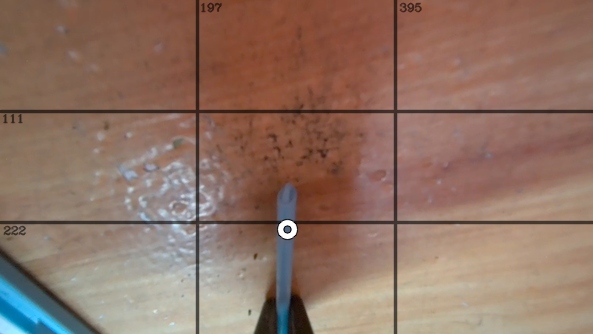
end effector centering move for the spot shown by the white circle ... right: 0 millimetres, then up: 39 millimetres
